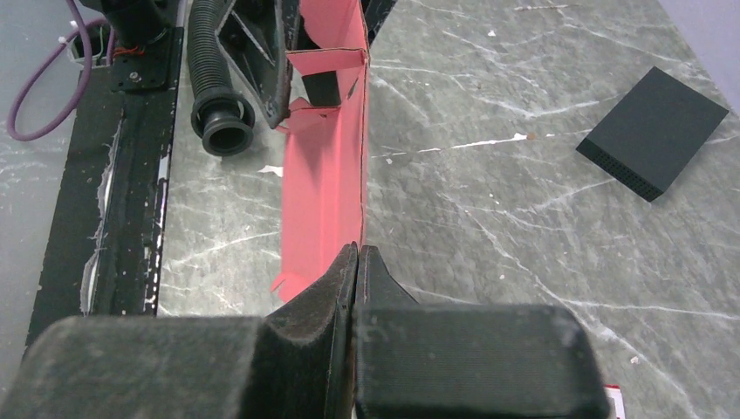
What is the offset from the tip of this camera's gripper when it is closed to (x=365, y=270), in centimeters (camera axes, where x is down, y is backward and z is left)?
(0.0, 3.7, -0.2)

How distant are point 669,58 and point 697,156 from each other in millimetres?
162

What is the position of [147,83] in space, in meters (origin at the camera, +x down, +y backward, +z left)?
(-0.159, -0.481, 0.294)

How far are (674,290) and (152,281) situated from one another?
534mm

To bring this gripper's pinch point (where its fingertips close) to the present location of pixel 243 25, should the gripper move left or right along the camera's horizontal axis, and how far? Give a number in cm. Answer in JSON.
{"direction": "left", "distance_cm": 7.8}

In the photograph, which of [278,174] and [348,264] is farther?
[278,174]

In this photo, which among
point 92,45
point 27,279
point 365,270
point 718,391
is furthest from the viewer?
point 92,45

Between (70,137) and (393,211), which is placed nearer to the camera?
(393,211)

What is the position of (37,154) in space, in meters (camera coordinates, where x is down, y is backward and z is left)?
(-0.062, -0.443, 0.402)

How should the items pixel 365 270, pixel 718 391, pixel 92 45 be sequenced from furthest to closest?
pixel 92 45 > pixel 718 391 > pixel 365 270

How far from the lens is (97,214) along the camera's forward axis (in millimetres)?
410

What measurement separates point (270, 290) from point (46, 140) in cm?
34.1

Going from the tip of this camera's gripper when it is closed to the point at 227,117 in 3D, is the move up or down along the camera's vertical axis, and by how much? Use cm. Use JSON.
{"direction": "up", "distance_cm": 11.7}

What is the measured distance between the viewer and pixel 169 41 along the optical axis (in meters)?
0.515

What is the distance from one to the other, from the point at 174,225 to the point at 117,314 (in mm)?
101

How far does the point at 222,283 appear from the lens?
0.383 metres

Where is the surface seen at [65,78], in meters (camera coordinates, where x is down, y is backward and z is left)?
(-0.170, -0.493, 0.409)

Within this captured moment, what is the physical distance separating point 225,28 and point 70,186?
32.1cm

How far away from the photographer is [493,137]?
460mm

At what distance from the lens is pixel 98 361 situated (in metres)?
0.031

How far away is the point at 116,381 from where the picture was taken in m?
0.030

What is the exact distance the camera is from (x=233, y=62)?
24.4cm

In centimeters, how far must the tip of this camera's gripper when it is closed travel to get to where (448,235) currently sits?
27.0

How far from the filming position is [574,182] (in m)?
0.435

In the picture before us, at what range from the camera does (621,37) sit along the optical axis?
21.03 inches

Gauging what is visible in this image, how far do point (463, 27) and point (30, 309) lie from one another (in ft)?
2.006

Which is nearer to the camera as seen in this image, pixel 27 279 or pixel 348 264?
pixel 348 264
